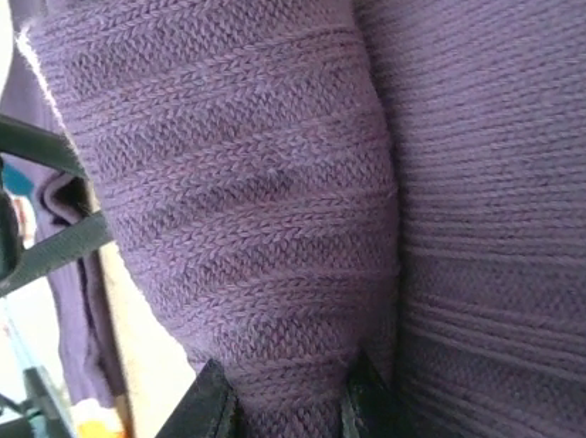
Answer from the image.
<question>Find the depth of pixel 98,98.</question>
<answer>8.2 centimetres</answer>
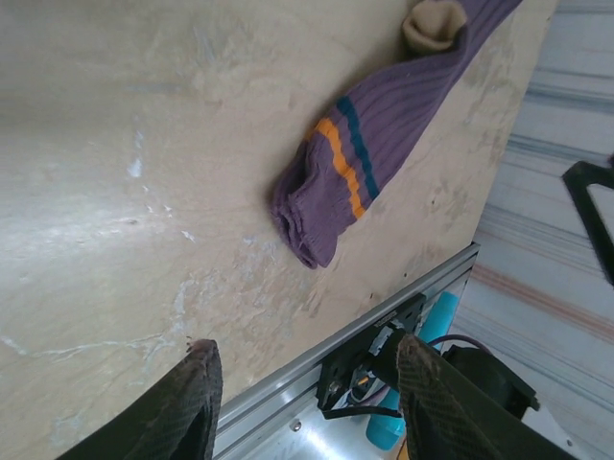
<question>Find the depth of pixel 460,429.</question>
<answer>6.3 centimetres</answer>
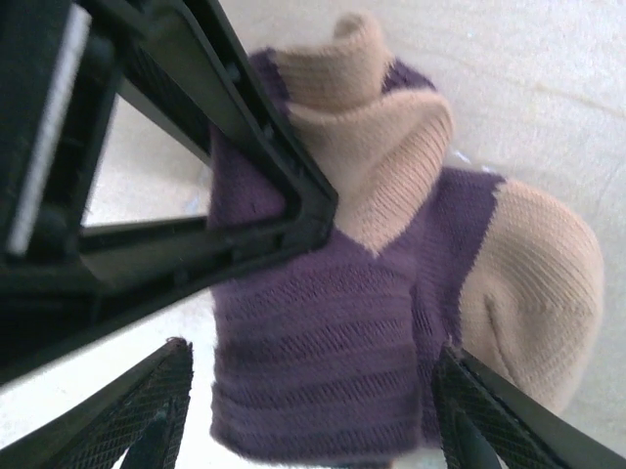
<question>Find the depth of pixel 425,348.</question>
<answer>10.8 centimetres</answer>
